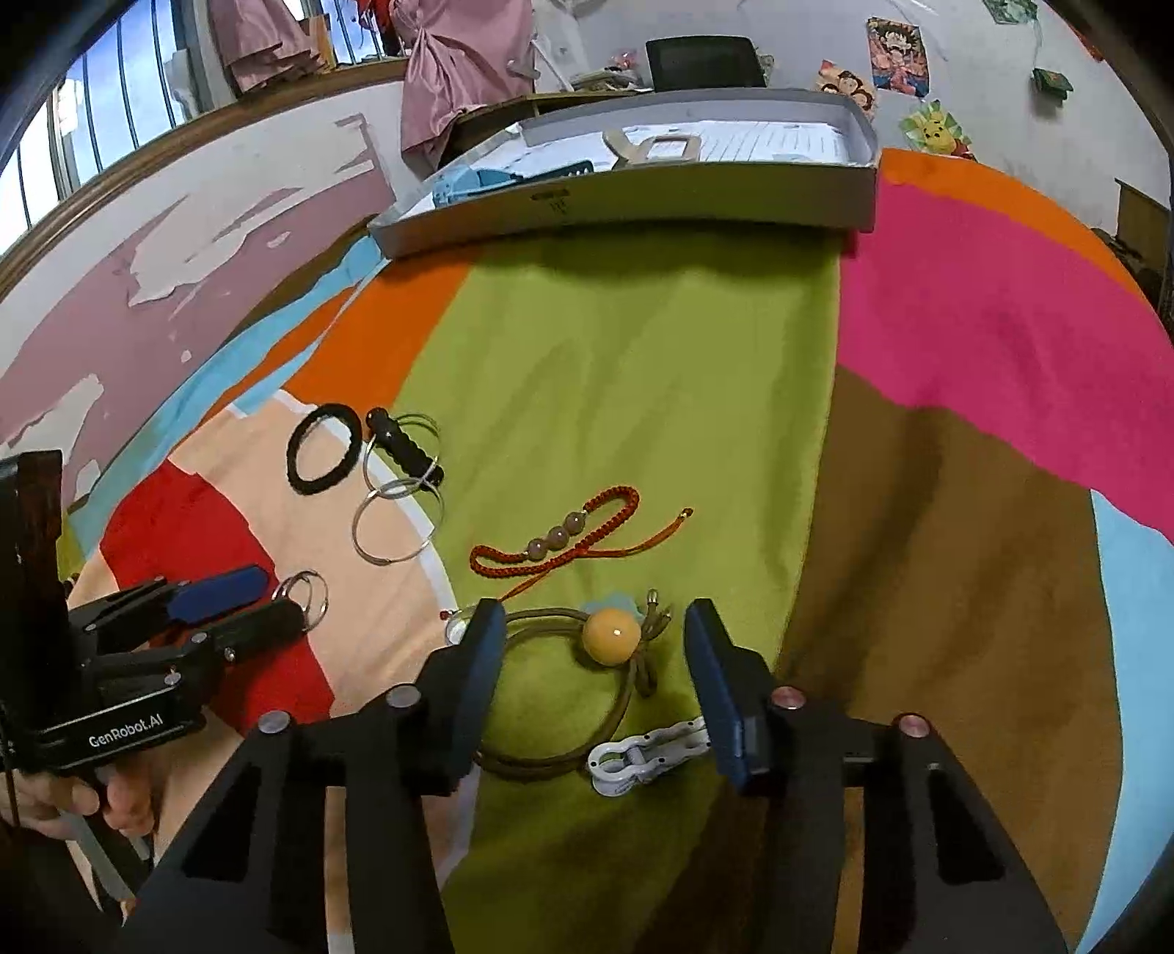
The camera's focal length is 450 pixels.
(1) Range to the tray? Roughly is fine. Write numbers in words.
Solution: Eighteen centimetres
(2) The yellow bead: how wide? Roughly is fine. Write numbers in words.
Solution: Two centimetres
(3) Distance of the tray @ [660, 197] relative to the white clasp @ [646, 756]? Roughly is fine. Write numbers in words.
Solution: Twenty-two centimetres
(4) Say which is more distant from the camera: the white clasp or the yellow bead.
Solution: The yellow bead
